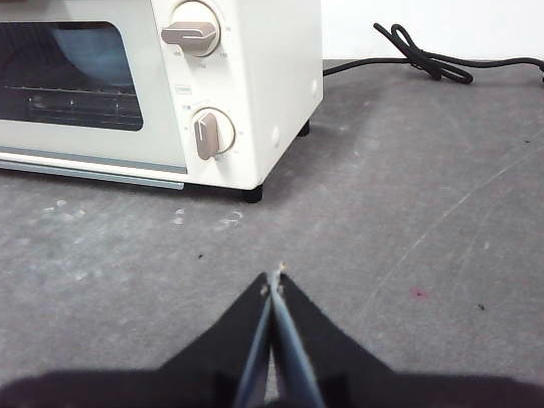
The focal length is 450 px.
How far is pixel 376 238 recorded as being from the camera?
0.349 meters

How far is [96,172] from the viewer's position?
427mm

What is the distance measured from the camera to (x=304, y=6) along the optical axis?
16.46 inches

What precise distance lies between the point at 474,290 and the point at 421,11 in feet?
1.731

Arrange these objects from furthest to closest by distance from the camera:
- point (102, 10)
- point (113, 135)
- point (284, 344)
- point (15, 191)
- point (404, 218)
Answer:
point (15, 191) > point (113, 135) > point (404, 218) > point (102, 10) > point (284, 344)

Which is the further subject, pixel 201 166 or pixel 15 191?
pixel 15 191

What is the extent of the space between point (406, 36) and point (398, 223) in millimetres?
370

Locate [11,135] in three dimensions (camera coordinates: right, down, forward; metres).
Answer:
(-0.253, -0.067, 0.442)

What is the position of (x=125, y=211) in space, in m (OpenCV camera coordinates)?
(-0.133, 0.007, 0.411)

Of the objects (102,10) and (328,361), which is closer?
(328,361)

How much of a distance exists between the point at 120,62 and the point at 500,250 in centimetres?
31.7

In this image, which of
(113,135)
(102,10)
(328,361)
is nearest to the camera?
(328,361)

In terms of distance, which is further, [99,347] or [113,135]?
[113,135]

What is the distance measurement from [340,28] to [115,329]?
60.9cm

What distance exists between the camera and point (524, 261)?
0.315 metres

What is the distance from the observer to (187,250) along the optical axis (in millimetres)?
355

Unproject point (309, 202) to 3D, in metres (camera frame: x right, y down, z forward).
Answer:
(0.033, -0.001, 0.399)

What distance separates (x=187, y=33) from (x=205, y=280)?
0.553 ft

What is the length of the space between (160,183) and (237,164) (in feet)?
0.283

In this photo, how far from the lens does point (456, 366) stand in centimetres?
25.1

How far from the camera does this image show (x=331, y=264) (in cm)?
32.8

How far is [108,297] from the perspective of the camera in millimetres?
317

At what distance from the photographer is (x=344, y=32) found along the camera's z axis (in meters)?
0.734
